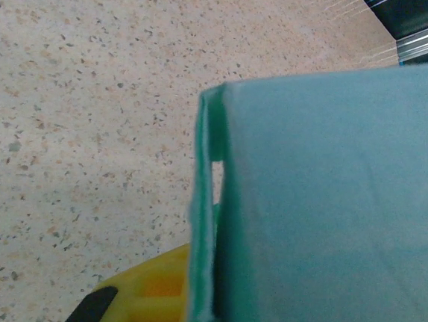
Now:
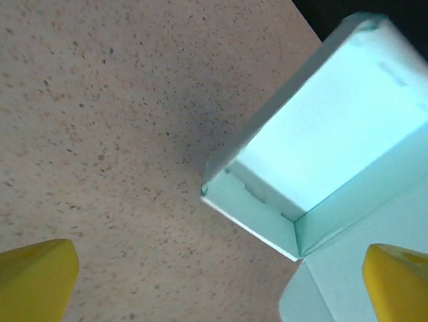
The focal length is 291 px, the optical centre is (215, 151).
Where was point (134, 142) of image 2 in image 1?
[68, 109]
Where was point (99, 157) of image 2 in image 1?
[11, 147]
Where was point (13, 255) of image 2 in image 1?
on the gripper
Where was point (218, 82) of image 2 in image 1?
out of view
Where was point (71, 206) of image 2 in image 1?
out of view
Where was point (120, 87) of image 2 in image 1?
[14, 23]
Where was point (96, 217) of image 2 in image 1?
[36, 242]
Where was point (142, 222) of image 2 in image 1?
[115, 224]
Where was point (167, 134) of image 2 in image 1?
[119, 85]
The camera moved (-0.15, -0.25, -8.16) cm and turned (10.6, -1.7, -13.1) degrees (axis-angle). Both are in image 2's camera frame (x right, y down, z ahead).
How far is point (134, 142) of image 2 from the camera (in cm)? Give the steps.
Same point in image 1: (68, 109)
Lens distortion: small
Corrected for the turn = (68, 109) rotated by (-10.6, 1.7, 13.1) degrees = (88, 133)
Parallax in x = 88 - 134 = -46 px
Pixels from centre = 88 - 215 = -127 px
Depth = (focal length * move right - pixels from centre * move ahead) / parallax = (291 * (-0.15) - (-127) * (-8.16)) / (-46) = (-43.65 - 1036.32) / (-46) = -1079.97 / (-46) = 23.5 cm
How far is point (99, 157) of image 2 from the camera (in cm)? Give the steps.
Same point in image 1: (11, 147)
Lens distortion: small
Corrected for the turn = (11, 147) rotated by (-10.6, 1.7, 13.1) degrees = (24, 156)
Parallax in x = 24 - 99 = -75 px
Pixels from centre = 24 - 215 = -191 px
Depth = (focal length * move right - pixels from centre * move ahead) / parallax = (291 * (-0.15) - (-191) * (-8.16)) / (-75) = (-43.65 - 1558.56) / (-75) = -1602.21 / (-75) = 21.4 cm
